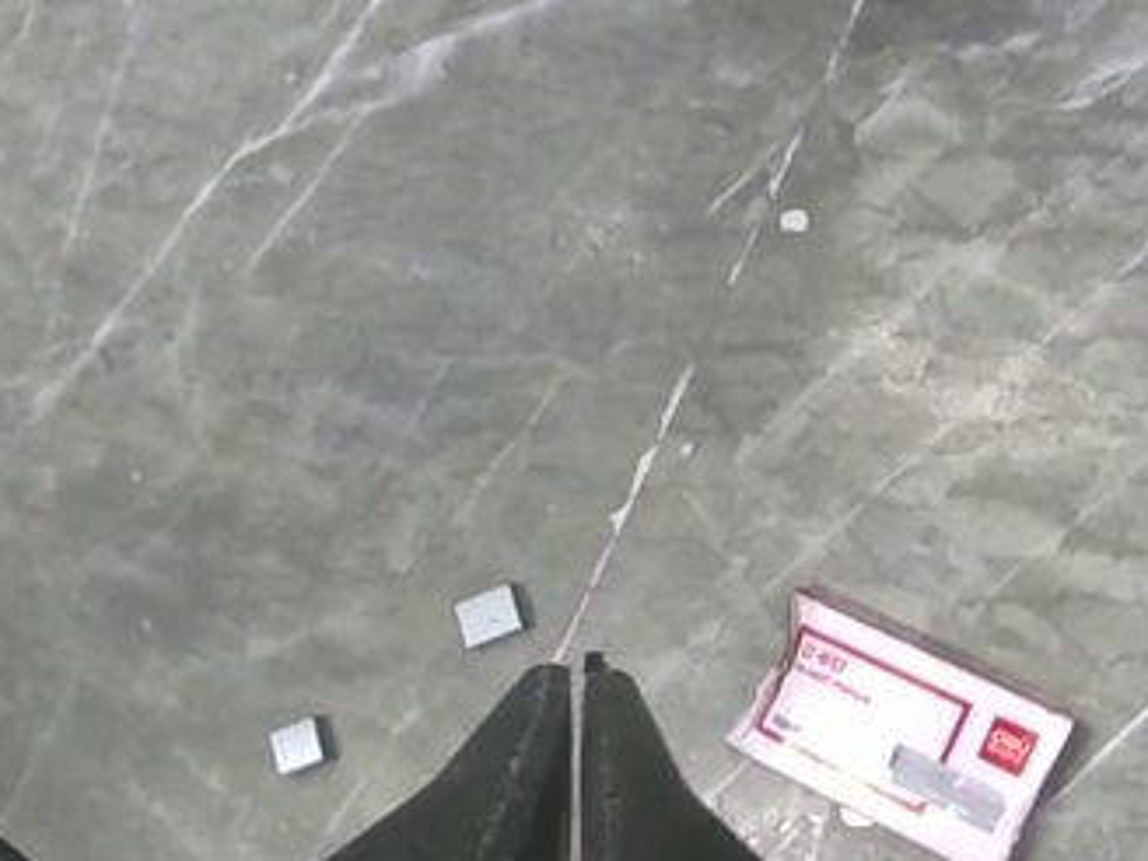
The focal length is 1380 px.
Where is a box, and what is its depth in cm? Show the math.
Position in the image: (904, 736)
Edges: (775, 670), (1038, 801)
Size in the image = √((1038 - 775)² + (801 - 670)²) = 294 px
Physical size ≈ 6.3 cm
Distance from the camera = focal length × physical size / size in the image = 1380 × 6.3 / 294 = 29.6 cm
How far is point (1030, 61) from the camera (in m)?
0.318
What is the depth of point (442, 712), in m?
0.359
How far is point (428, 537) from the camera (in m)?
0.367
